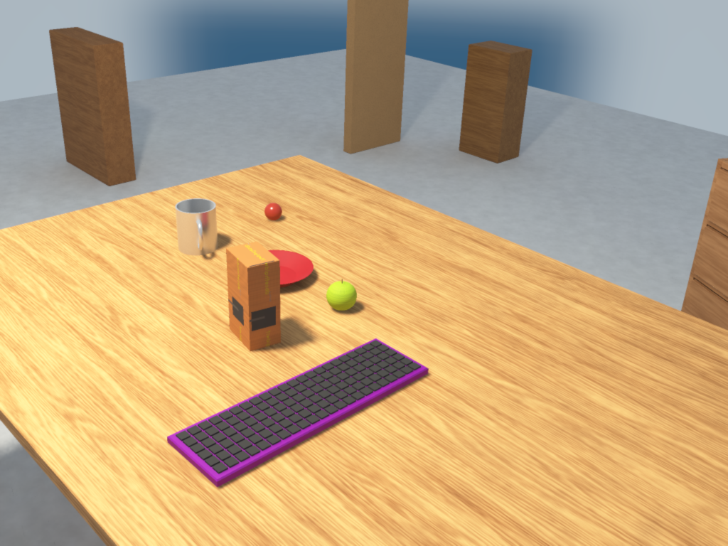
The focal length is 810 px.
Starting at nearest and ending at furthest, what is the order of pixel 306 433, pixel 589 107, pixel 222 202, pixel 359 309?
pixel 306 433, pixel 359 309, pixel 222 202, pixel 589 107

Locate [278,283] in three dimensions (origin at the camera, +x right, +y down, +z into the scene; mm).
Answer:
(-150, 18, 1417)

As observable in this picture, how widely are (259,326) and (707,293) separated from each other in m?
1.460

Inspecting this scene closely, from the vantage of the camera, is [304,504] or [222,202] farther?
[222,202]

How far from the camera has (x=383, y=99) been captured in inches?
191.94

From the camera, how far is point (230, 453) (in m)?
1.174

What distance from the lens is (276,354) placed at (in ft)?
4.725

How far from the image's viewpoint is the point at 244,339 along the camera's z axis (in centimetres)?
145.6

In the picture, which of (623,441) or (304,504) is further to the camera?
(623,441)

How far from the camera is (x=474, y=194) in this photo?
14.217 feet

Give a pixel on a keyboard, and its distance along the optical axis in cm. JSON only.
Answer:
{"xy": [293, 411], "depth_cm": 127.0}

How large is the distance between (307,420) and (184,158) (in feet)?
12.002

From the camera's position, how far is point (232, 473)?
3.743 ft

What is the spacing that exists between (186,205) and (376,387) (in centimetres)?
72.0

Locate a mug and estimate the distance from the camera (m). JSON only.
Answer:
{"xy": [196, 226], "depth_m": 1.753}

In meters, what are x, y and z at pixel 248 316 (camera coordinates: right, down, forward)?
(-0.201, 0.075, 1.413)

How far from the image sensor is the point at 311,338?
4.893 feet

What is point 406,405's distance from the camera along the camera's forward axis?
1.318 meters

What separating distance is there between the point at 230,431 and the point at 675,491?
650 mm
